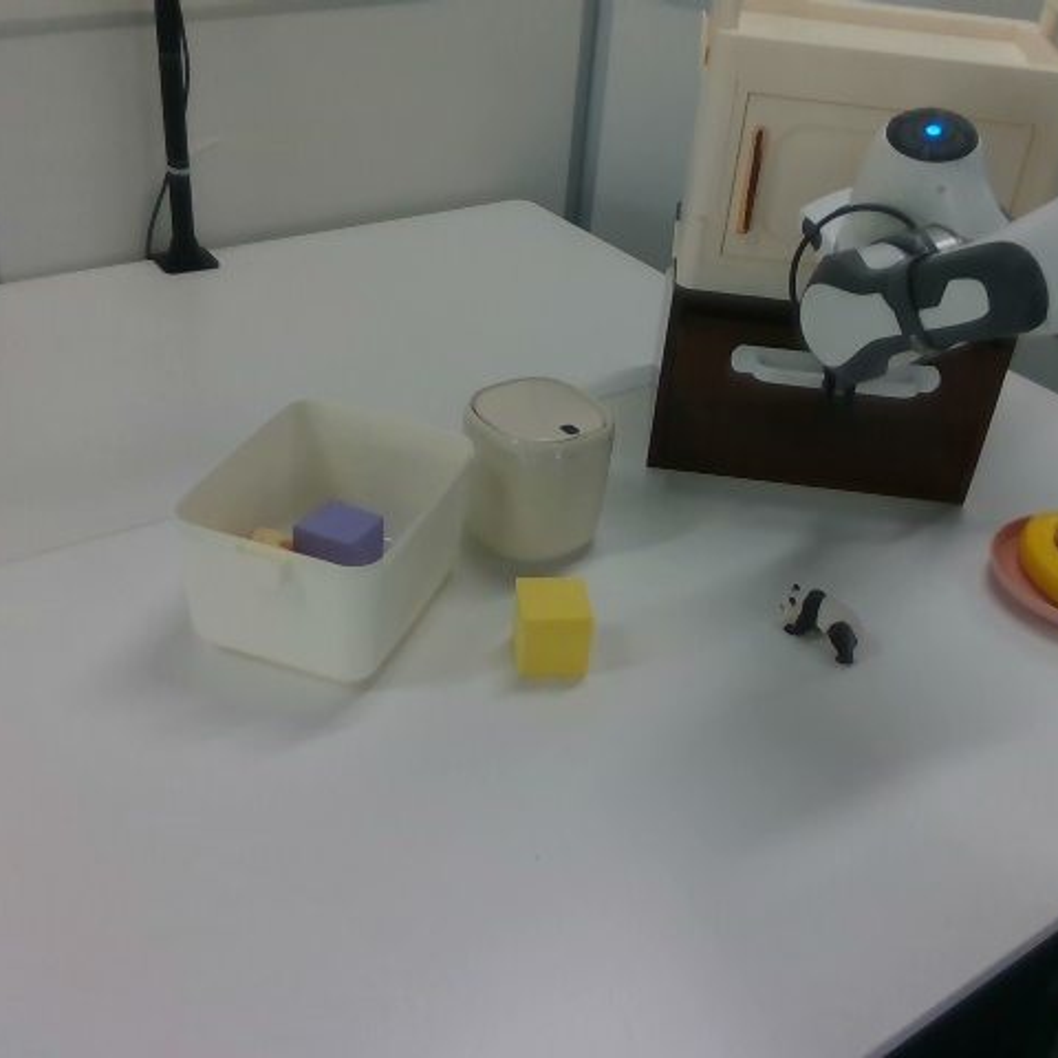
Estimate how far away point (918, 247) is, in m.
1.004
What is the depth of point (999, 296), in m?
0.848
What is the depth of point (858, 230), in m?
1.087
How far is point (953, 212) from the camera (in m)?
1.007
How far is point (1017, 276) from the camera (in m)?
0.834
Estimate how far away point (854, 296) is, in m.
0.977
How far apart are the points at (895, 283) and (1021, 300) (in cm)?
11.3
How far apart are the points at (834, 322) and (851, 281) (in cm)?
3.4
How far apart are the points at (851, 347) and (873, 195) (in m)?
0.138
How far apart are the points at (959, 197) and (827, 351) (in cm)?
14.9
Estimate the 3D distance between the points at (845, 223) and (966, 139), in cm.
13.3
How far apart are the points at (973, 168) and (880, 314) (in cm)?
15.3
